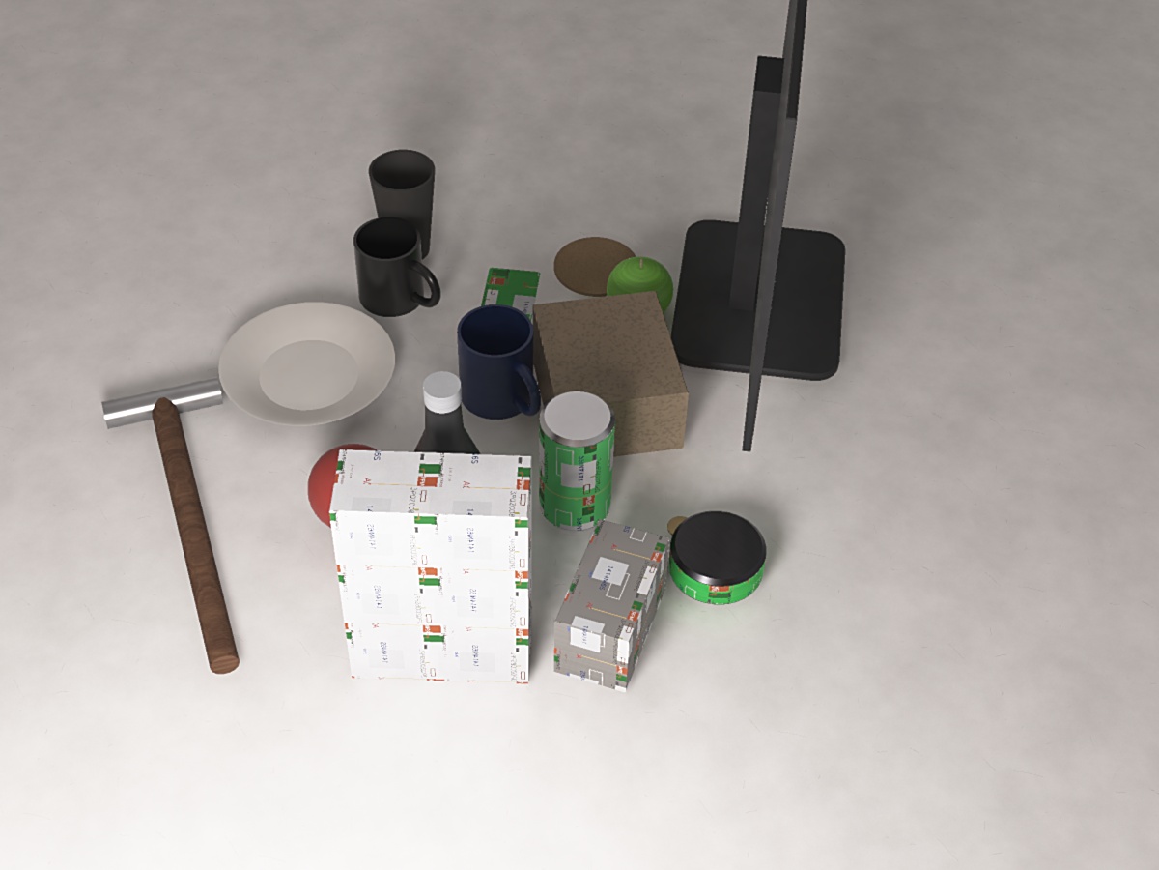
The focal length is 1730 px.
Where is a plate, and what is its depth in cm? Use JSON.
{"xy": [306, 363], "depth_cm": 170.9}
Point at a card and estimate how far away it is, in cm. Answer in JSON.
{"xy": [512, 289], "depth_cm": 179.3}
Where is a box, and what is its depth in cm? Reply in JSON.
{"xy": [610, 605], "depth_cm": 143.0}
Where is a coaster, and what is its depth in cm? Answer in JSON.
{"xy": [589, 264], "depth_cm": 181.6}
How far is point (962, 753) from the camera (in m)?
1.43
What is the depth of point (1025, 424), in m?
1.68
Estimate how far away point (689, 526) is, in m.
1.54
